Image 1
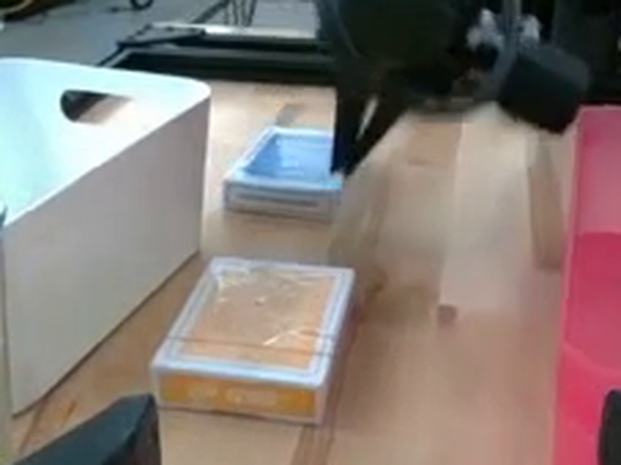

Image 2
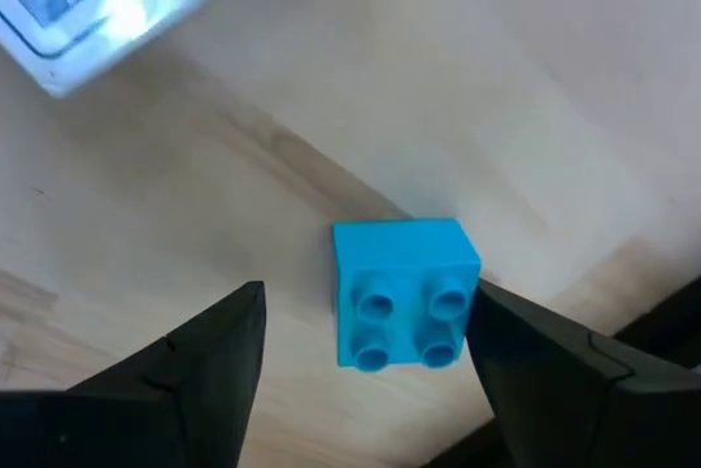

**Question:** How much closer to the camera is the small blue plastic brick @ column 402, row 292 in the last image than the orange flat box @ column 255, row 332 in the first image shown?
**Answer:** 25.3 cm.

